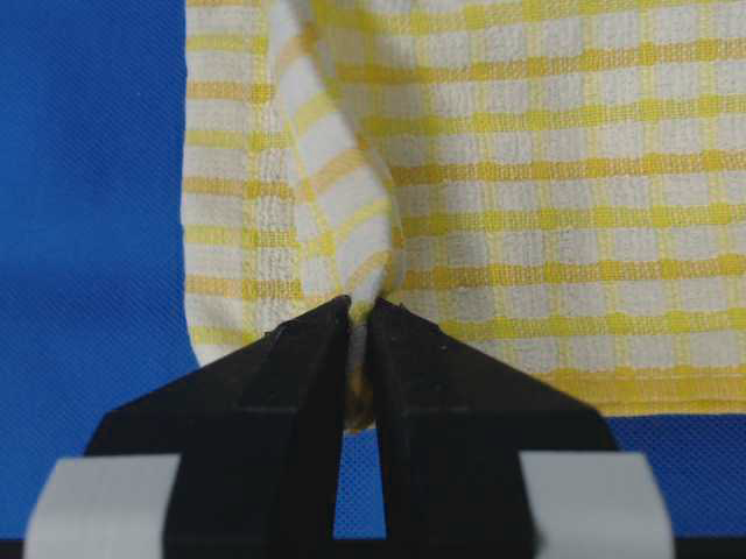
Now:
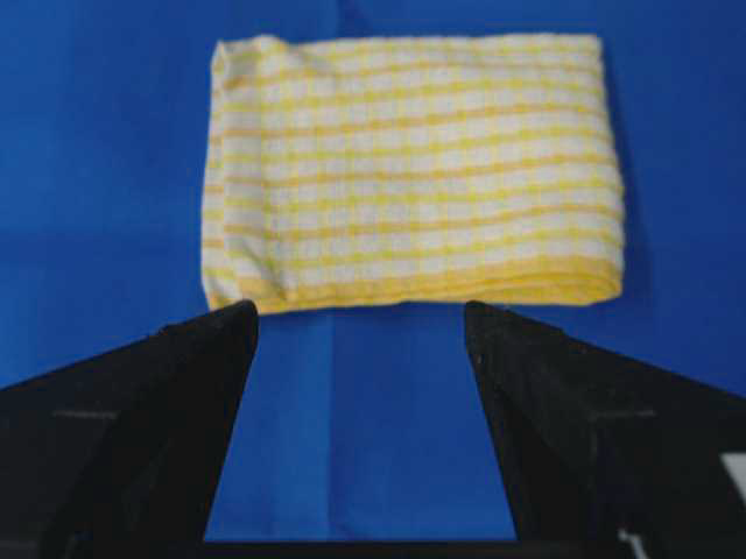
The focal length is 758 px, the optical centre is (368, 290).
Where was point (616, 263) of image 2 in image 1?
out of view
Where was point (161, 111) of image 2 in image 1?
[102, 53]
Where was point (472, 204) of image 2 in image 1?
[653, 240]
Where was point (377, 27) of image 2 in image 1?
out of view
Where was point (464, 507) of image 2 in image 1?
out of view
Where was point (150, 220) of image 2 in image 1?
[101, 258]
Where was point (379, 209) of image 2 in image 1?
[485, 247]
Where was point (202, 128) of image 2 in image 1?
[172, 85]
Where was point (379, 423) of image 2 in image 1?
out of view
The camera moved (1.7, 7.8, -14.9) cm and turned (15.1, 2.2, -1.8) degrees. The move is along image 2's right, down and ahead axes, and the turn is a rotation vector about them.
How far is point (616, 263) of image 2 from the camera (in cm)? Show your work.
Match in image 1: out of view, so can't triangulate
Estimated depth ≈ 31.3 cm
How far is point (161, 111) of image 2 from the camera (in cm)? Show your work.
Match in image 1: (102, 53)
Lens distortion: small
With the camera's turn undone = (102, 53) rotated by (-15.1, -2.2, 1.8) degrees = (86, 250)
Disparity in y = 250 − 111 = 139 px
Pixels from centre = 250 − 290 = -40 px
Depth = (focal length × move down − pixels from centre × move ahead) ÷ disparity = (758 × 7.8 − (-40) × (-14.9)) ÷ 139 = (5912.4 − 596) ÷ 139 = 5316.4 ÷ 139 = 38.2 cm
